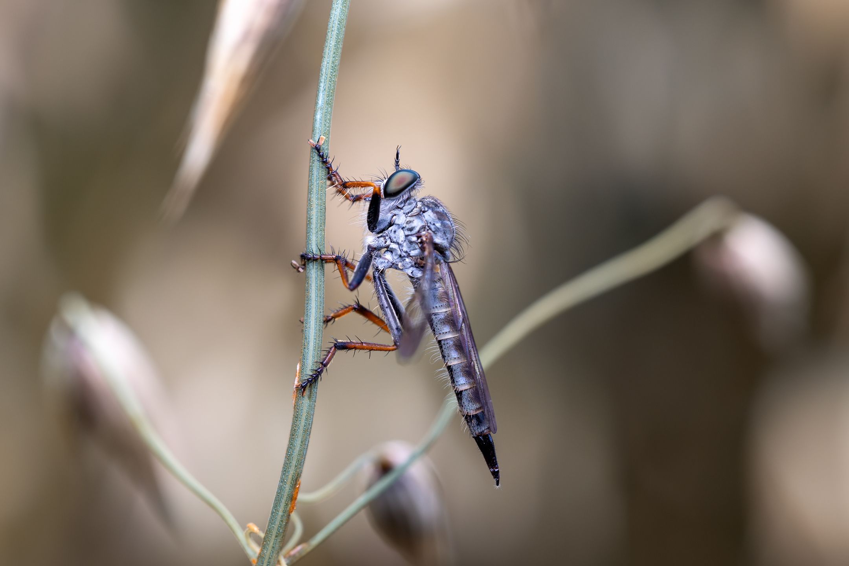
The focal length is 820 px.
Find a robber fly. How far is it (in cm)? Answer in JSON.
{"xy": [430, 278], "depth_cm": 3.7}
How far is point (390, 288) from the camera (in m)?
0.040
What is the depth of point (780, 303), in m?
0.047
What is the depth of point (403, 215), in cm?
4.0
